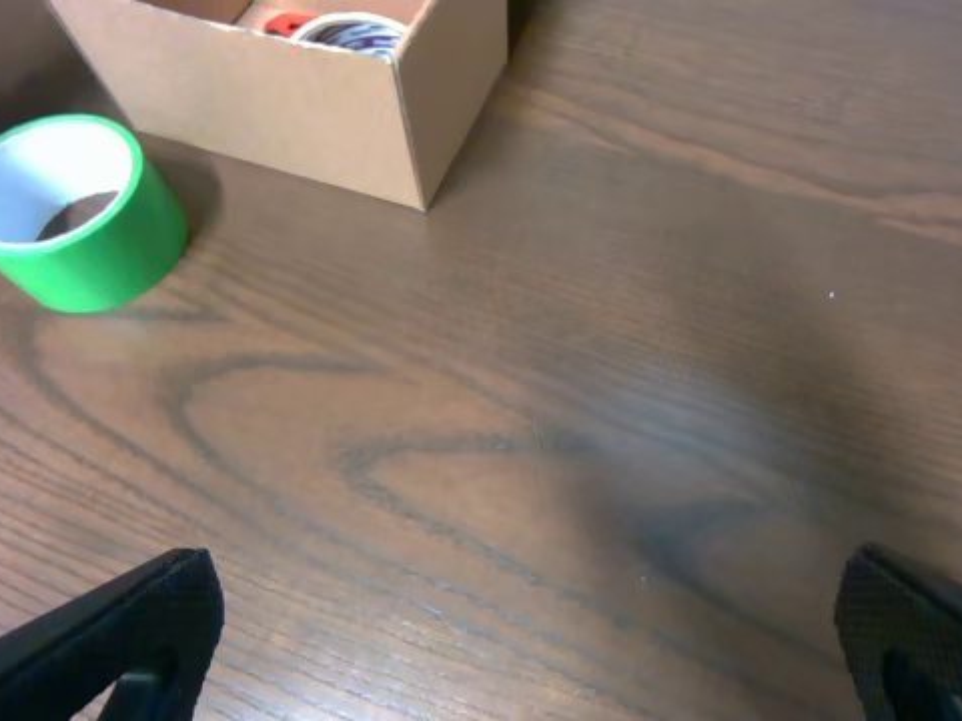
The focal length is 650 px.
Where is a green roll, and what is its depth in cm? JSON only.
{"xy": [71, 159], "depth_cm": 34.0}
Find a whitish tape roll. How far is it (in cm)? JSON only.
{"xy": [367, 33], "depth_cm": 38.2}
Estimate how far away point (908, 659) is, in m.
0.079
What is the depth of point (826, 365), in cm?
31.9
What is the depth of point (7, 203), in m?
0.326
